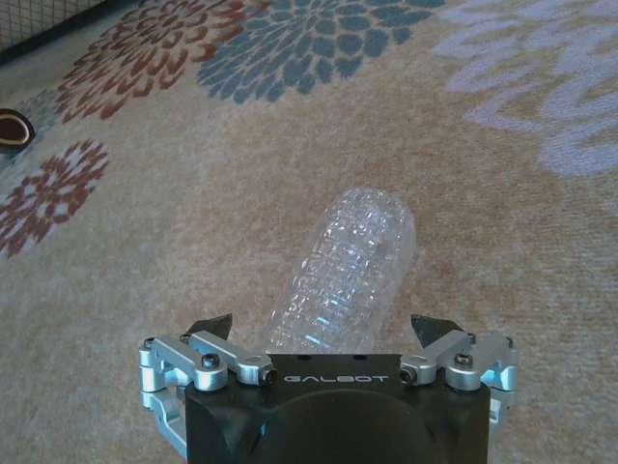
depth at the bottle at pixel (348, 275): 9.1 inches
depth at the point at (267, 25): 23.2 inches
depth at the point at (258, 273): 12.3 inches
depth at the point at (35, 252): 18.4 inches
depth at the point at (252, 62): 21.1 inches
